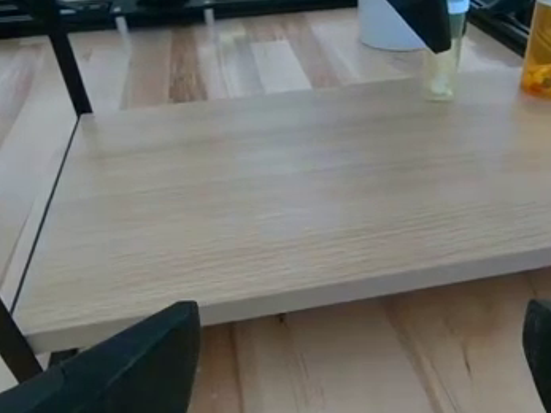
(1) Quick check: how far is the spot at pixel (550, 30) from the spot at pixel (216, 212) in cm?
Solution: 25.6 centimeters
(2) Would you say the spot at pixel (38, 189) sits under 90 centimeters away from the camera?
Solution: Yes
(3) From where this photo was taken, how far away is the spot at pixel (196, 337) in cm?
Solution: 10.5 centimeters
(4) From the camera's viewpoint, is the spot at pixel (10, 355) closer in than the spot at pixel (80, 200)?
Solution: Yes
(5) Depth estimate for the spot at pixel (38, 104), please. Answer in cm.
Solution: 50.6 centimeters
